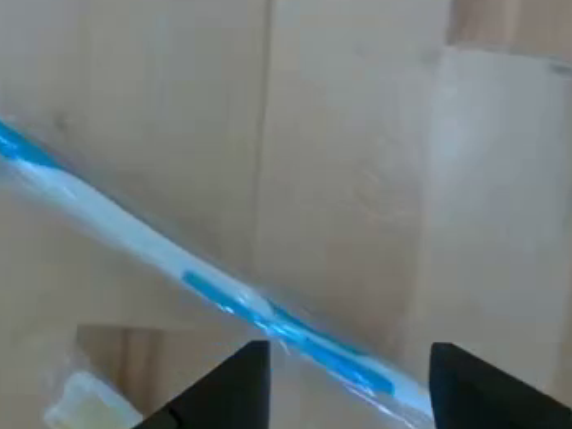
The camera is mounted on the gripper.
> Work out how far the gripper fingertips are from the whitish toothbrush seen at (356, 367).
0.034 metres
